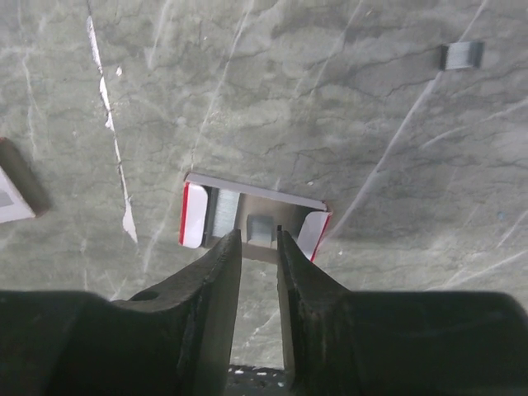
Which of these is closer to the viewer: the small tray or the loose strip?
loose strip
